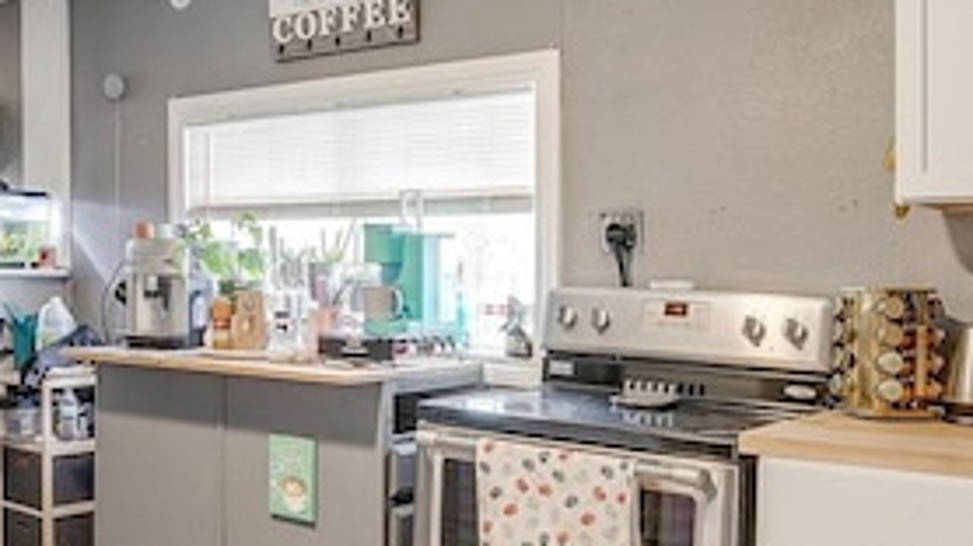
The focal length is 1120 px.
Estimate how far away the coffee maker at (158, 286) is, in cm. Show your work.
Endpoints: (151, 226), (151, 346)
Real size ≈ 40.2 cm
Apparent size = 346 - 226 = 120 px
Distance from the camera = focal length · real size / apparent size = 1120 · 40.2 / 120 = 375.2 cm
